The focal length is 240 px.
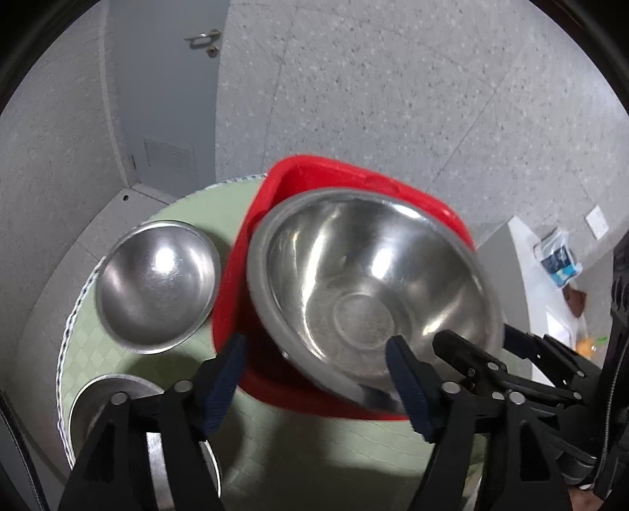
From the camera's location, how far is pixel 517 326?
0.604 m

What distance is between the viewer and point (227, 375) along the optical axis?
81 mm

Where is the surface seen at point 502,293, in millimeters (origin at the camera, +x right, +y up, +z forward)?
(623, -85, 656)

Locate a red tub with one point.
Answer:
[354, 181]

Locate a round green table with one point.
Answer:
(315, 452)

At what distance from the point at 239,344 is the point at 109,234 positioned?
1.597 metres

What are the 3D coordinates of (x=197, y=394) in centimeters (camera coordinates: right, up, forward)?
(-3.7, -4.0, 6.5)

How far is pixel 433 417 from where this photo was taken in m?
0.059

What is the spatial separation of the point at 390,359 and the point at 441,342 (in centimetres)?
3.9

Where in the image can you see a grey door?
[165, 98]

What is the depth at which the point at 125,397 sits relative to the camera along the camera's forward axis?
0.058 m

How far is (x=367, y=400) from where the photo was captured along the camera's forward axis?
0.348ft

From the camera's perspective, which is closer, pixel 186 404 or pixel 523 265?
pixel 186 404

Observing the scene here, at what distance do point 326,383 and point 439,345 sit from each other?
0.065 metres

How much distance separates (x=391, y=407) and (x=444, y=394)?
0.052 meters

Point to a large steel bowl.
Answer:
(366, 291)

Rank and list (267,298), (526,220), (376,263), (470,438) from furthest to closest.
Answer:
(526,220)
(376,263)
(267,298)
(470,438)

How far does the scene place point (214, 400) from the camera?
0.221 ft

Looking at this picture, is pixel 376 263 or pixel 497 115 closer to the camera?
pixel 376 263

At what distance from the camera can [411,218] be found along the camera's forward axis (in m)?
0.202

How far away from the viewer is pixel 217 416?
67 millimetres
